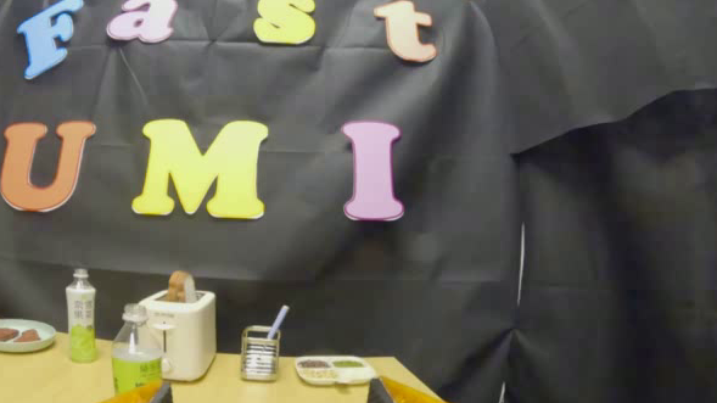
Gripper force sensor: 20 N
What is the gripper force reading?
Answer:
The gripper force reading is 20 N.
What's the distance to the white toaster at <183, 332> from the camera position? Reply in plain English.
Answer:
The white toaster at <183, 332> has a depth from the camera of 60.3 centimetres.
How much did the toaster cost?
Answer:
I can't tell the toaster's price from the photo.
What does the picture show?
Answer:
A light wooden table holds a toaster, two bottles, a metal holder and some food in dishes, in front of a black backdrop with colourful letters spelling "Fast UMI".
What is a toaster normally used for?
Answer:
It is used to toast slices of bread.
